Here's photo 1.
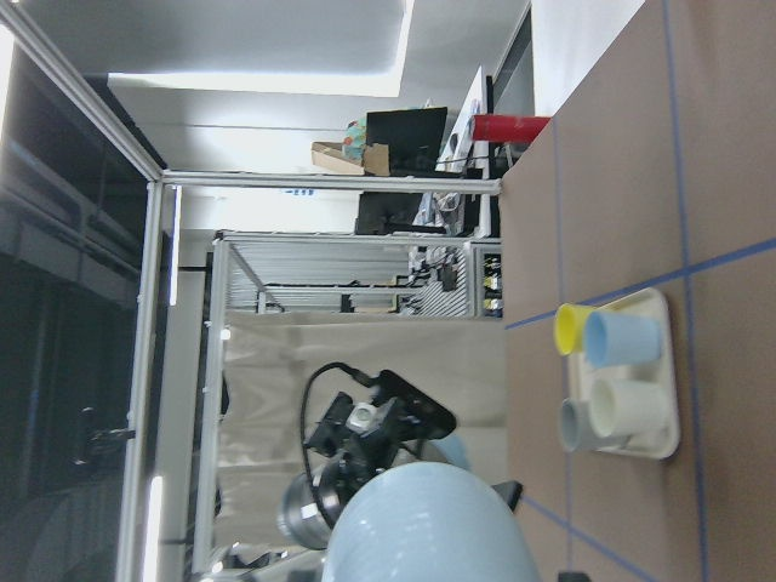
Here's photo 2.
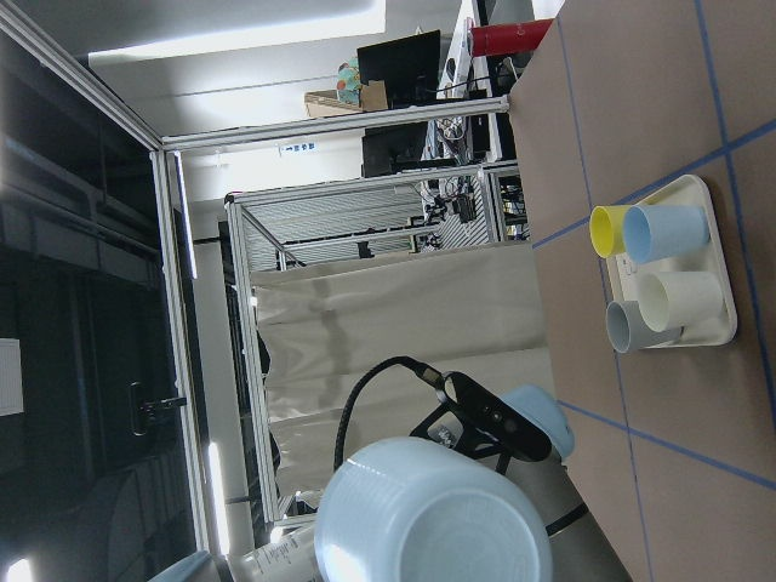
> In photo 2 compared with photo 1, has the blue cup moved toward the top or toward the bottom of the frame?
toward the top
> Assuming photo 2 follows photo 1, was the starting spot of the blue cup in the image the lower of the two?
yes
